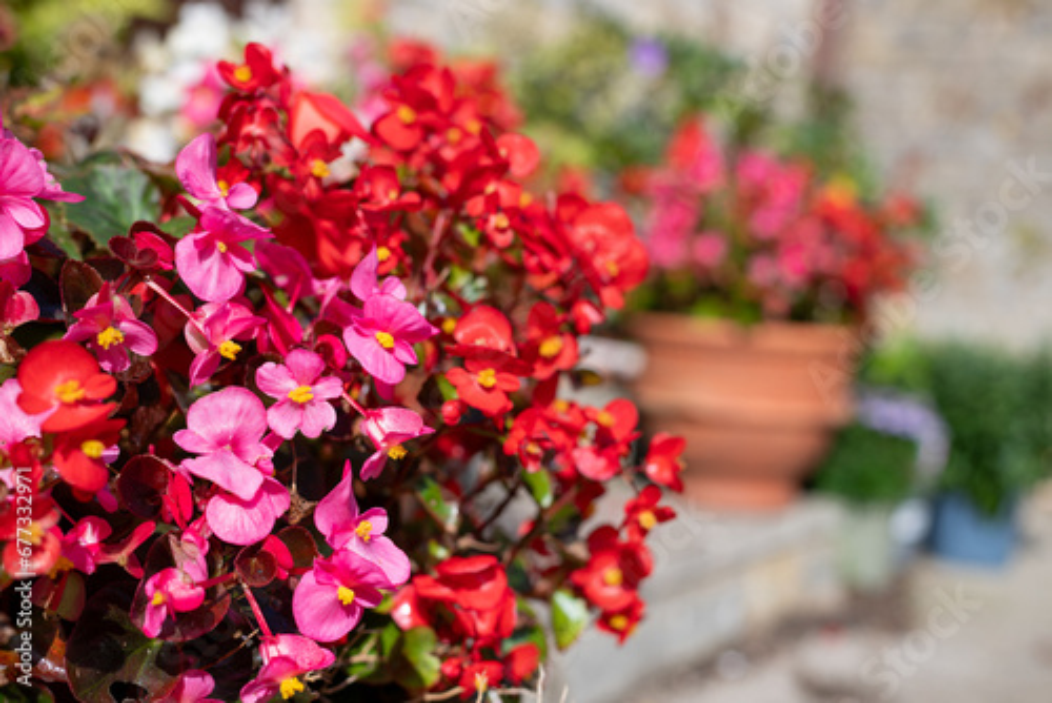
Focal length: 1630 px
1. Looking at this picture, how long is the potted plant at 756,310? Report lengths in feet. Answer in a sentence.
It's about 1.6 ft long.
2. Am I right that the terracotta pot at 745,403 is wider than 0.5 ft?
yes
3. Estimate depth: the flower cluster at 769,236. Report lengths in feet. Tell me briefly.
Approximately 7.2 ft.
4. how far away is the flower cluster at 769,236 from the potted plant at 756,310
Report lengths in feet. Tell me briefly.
roughly 0.4 ft
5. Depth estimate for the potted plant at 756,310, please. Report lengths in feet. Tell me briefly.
Estimated at 7.4 ft.
